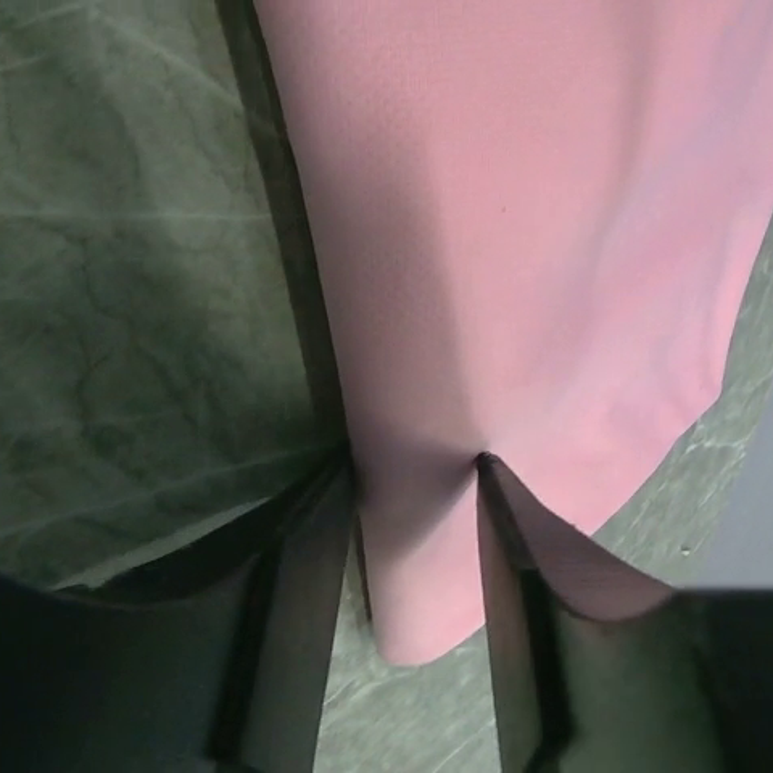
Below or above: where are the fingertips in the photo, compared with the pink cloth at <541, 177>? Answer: Below
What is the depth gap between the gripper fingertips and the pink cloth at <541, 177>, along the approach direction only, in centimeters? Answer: Roughly 3.3 centimeters
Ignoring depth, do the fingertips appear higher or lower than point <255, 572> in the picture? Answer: Higher
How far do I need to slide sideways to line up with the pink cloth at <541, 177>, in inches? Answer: Right 1.0 inches
